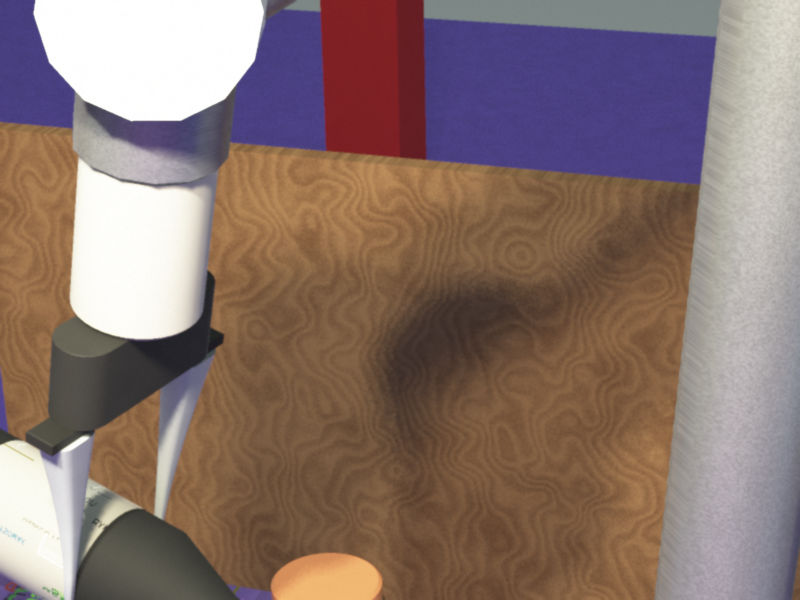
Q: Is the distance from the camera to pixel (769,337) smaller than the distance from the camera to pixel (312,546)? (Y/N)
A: Y
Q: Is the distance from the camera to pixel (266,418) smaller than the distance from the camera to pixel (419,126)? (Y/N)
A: Y
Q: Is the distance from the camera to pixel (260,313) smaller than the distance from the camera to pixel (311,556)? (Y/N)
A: N
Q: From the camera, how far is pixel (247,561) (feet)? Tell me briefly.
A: Around 5.6 feet.
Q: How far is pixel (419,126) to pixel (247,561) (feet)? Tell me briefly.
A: Somewhere around 7.4 feet.
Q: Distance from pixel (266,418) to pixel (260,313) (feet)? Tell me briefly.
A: Around 0.3 feet, point to point.
